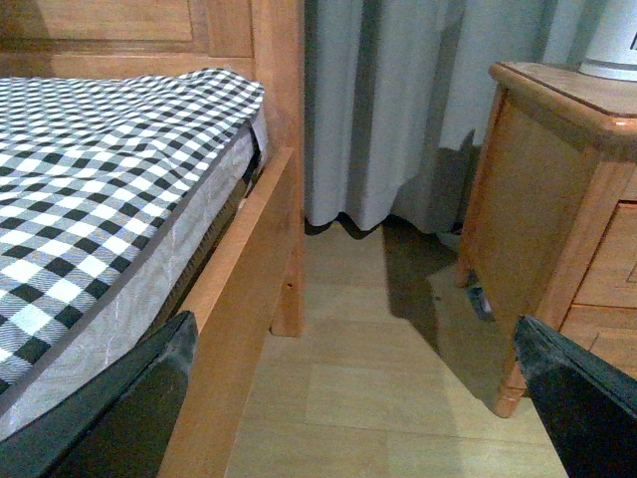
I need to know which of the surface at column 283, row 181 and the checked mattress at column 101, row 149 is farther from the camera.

The surface at column 283, row 181.

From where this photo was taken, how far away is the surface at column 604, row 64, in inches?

~23.5 in.

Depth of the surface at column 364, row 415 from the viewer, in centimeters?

~65.5 cm.

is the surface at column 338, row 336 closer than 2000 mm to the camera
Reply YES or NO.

YES.

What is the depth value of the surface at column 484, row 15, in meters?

~0.803 m.

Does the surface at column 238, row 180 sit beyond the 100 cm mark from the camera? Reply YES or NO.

NO.

